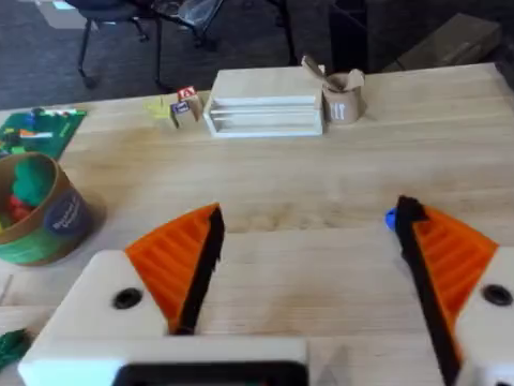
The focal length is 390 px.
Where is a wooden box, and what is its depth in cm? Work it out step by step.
Pixel: (265, 102)
Edges: (205, 103), (324, 100)
Size in pixels = sqrt((324 - 205)^2 + (103 - 100)^2) = 119 px
Real size: about 19.5 cm
Depth = focal length * real size / size in pixels = 390 * 19.5 / 119 = 63.9 cm
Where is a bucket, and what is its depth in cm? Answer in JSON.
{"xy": [50, 219], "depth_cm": 50.1}
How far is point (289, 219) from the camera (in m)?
0.542
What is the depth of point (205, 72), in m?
2.474
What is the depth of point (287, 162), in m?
0.609
